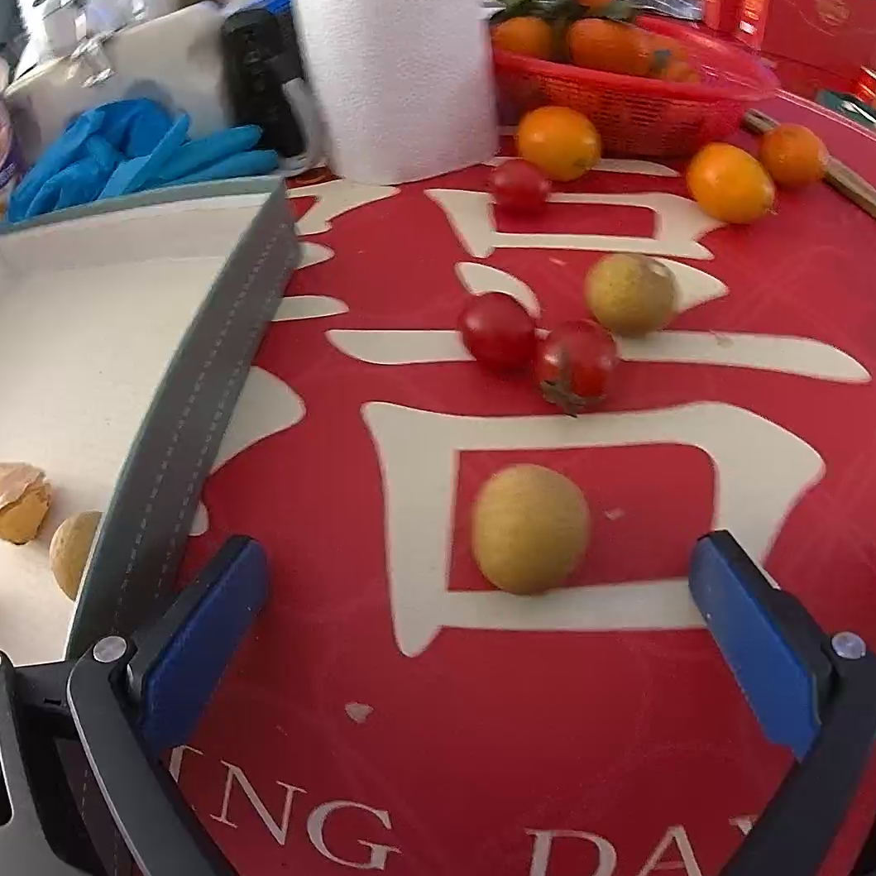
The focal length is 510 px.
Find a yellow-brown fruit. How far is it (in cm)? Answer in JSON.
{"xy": [77, 551], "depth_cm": 9.1}
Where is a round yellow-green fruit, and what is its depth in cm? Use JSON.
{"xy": [532, 530], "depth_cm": 9.6}
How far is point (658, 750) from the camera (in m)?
0.086
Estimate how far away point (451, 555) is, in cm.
11.6
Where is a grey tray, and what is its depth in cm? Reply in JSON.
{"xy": [77, 327], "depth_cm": 16.6}
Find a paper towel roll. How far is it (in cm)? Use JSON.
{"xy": [399, 71], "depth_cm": 17.2}
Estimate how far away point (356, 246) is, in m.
0.187
